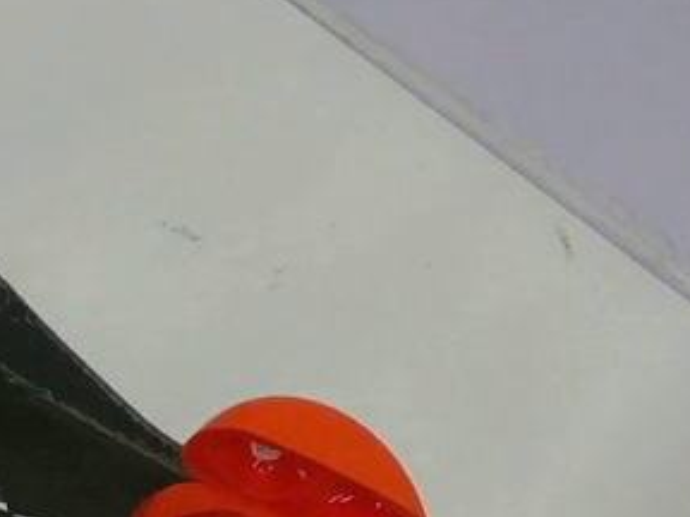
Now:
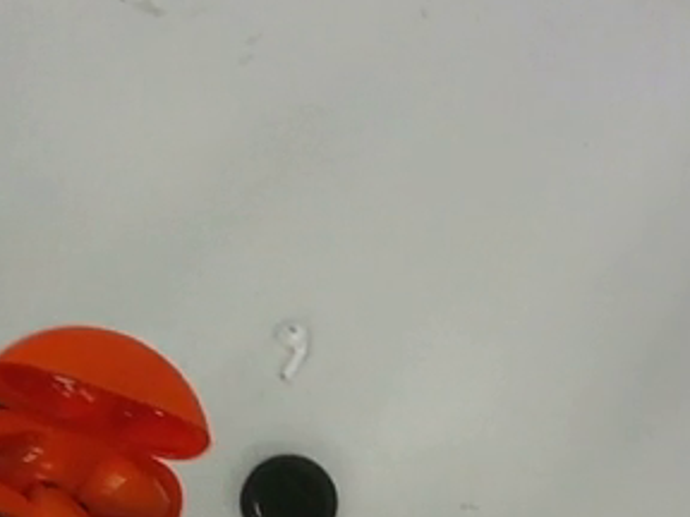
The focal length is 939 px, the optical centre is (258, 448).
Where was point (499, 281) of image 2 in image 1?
[503, 501]
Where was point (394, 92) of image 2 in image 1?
[404, 327]
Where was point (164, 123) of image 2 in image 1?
[198, 333]
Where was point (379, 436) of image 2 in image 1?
out of view
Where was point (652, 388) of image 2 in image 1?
out of view
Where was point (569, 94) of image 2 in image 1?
[555, 343]
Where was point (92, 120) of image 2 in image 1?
[131, 324]
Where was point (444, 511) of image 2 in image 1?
out of view
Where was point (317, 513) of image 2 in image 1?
out of view
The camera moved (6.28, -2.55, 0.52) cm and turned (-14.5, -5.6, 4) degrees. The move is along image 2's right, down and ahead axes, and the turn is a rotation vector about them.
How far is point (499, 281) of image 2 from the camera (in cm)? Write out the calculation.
Match in image 1: (503, 501)
Lens distortion: small
With the camera's turn undone = (503, 501) rotated by (14.5, 5.6, -4) degrees = (605, 237)
Disparity in x = 605 − 499 = 106 px
Pixels from centre = 605 − 258 = 347 px
Depth = (focal length × move right − pixels from centre × move ahead) / disparity = (939 × 6.28 − 347 × 0.52) / 106 = (5896.92 − 180.44) / 106 = 5716.48 / 106 = 53.9 cm
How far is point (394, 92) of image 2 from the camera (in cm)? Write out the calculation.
Match in image 1: (404, 327)
Lens distortion: small
With the camera's turn undone = (404, 327) rotated by (14.5, 5.6, -4) degrees = (496, 52)
Disparity in x = 496 − 394 = 102 px
Pixels from centre = 496 − 258 = 238 px
Depth = (focal length × move right − pixels from centre × move ahead) / disparity = (939 × 6.28 − 238 × 0.52) / 102 = (5896.92 − 123.76) / 102 = 5773.16 / 102 = 56.6 cm
